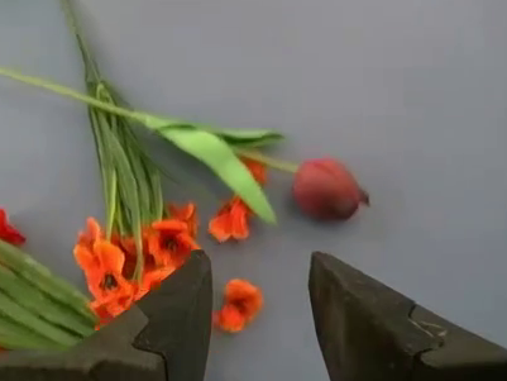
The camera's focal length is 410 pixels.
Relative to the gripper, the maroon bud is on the right.
